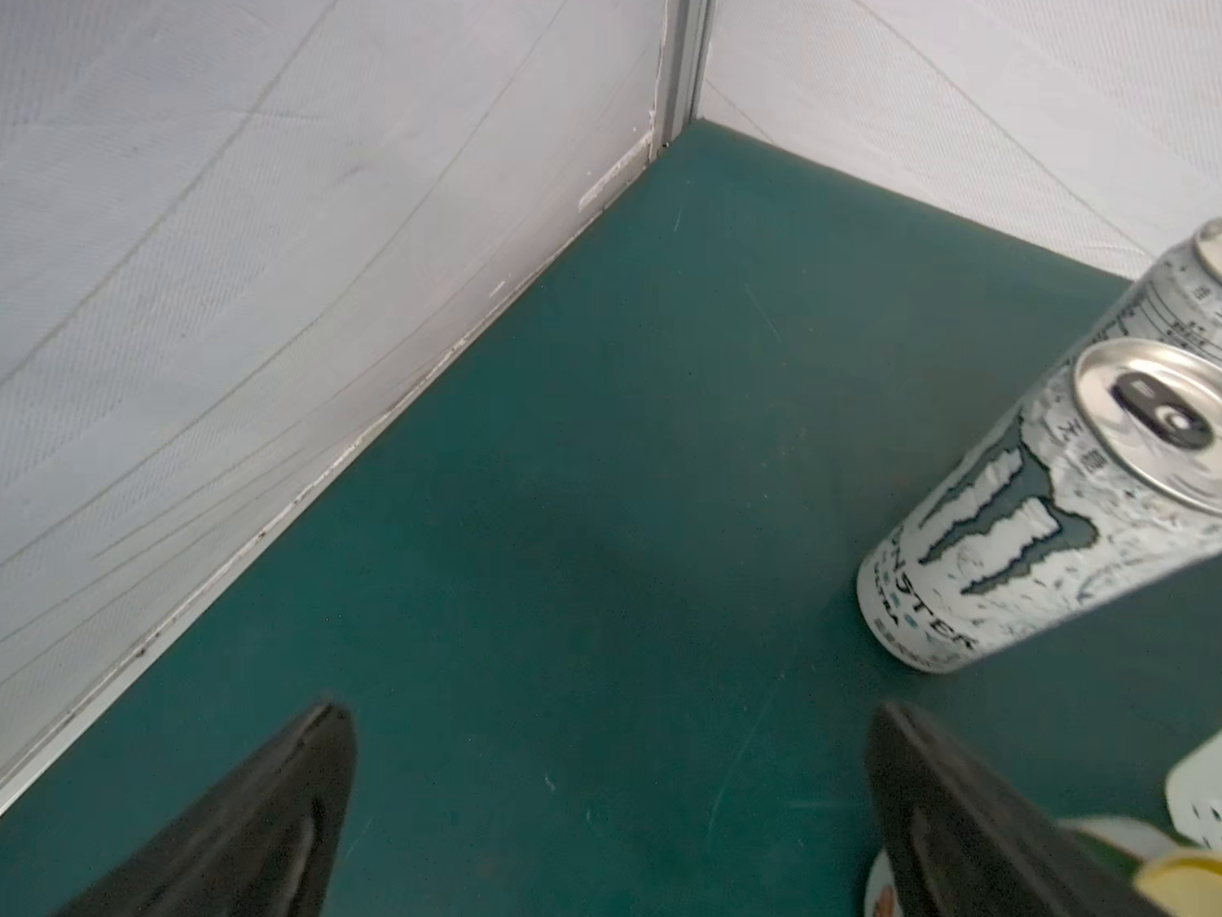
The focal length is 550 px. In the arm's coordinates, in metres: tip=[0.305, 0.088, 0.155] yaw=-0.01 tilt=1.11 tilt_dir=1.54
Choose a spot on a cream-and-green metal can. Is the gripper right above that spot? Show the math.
Cream-and-green metal can: at (1144, 462)
Going straight down, the gripper lands at: (594, 801)
Offset right in the image ≈ 0.134 m
Offset up in the image ≈ 0.058 m
Image right, in the arm's axes = (cos(yaw), sin(yaw)) = (cos(-0.01), sin(-0.01)) = (1.000, -0.010)
Image up, in the arm's axes = (-sin(yaw), cos(yaw)) = (0.010, 1.000)
Move = offset right * image right + offset up * image up = 0.134 * (1.000, -0.010) + 0.058 * (0.010, 1.000) = (0.135, 0.057) m
New position = tip + move = (0.305, 0.088) + (0.135, 0.057) = (0.440, 0.145) m
Length of the move = sqrt(0.135^2 + 0.057^2) = 0.147 m
Lined up (within 0.02 m)? 0.147 >= 0.02, so no
